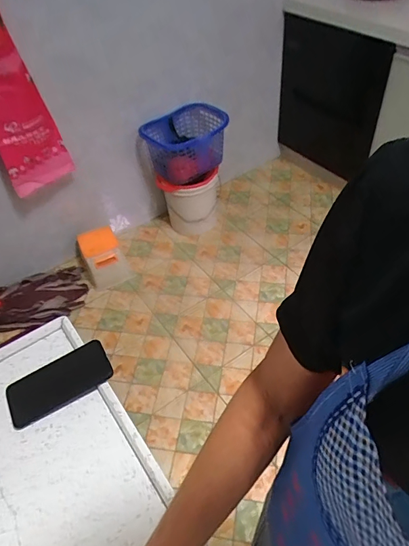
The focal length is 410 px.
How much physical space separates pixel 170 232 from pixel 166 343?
58.2 cm

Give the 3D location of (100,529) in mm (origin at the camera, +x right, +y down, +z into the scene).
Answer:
(-122, 302, 485)

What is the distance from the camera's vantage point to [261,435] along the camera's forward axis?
0.383 metres

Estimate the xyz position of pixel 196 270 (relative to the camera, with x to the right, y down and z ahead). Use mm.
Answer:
(-38, -11, 1867)

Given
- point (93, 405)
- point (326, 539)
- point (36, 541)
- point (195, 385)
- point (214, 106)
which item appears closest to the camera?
point (326, 539)

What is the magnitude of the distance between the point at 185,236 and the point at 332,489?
174.6cm

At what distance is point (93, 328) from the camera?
5.495 ft

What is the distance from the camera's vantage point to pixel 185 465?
4.202ft

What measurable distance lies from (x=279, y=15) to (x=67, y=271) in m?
1.655

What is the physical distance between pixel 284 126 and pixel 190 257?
0.883 meters

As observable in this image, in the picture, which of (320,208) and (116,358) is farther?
(320,208)

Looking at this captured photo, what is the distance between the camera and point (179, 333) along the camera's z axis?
160.7 centimetres

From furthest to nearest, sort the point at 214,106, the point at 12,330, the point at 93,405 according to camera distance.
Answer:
the point at 214,106, the point at 12,330, the point at 93,405

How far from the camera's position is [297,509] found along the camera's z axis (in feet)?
0.968

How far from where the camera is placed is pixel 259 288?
1.759 metres

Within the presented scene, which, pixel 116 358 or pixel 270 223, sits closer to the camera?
pixel 116 358

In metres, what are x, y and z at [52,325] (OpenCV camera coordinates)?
(-0.254, 0.088, 0.687)

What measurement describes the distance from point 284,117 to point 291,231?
2.079ft

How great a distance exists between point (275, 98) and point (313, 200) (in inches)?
25.83

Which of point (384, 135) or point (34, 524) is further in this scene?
point (384, 135)

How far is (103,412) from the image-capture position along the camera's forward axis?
22.94 inches

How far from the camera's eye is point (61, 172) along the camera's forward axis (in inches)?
63.22

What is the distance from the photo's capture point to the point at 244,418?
38.7cm
